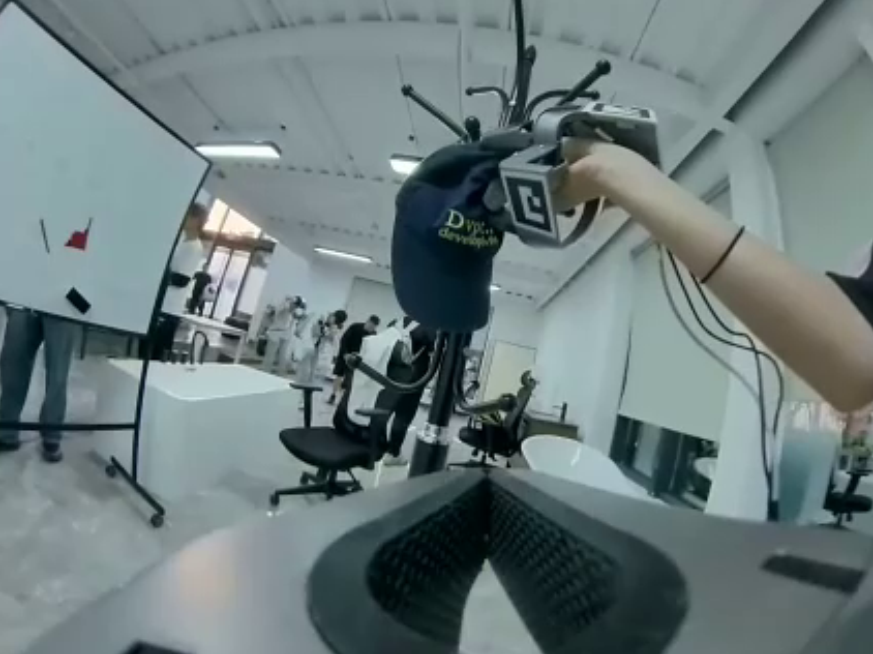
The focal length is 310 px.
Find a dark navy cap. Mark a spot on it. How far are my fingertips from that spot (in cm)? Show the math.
Where the fingertips would meet: pixel (503, 454), depth ≈ 11.0 cm
Dark navy cap: pixel (447, 234), depth ≈ 32.0 cm
Ahead = object depth - fingertip depth = 32.0 - 11.0 = 21.0 cm
Right of the fingertips ≈ -4.4 cm
Down from the fingertips ≈ -13.3 cm
Straight-line distance = √(ahead² + right² + down²) = √(21.0² + (-4.4)² + (-13.3)²) = 25.2 cm
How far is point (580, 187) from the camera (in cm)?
25.1
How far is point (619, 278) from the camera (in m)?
3.055
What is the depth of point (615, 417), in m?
2.874
